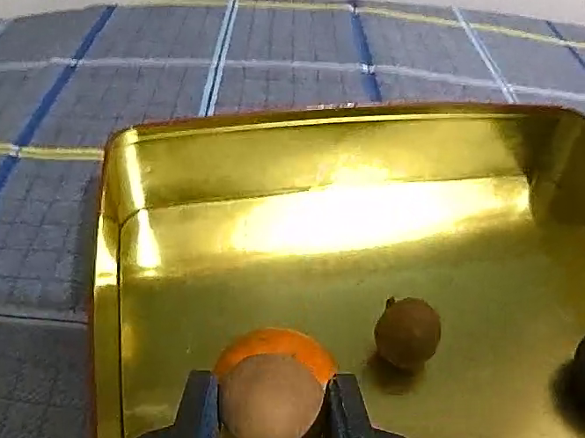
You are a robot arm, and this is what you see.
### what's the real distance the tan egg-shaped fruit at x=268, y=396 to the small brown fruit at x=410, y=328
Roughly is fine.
~9 centimetres

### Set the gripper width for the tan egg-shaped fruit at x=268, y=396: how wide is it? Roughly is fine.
~2 centimetres

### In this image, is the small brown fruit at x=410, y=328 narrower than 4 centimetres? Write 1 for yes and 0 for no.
1

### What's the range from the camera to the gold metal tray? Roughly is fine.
~26 centimetres

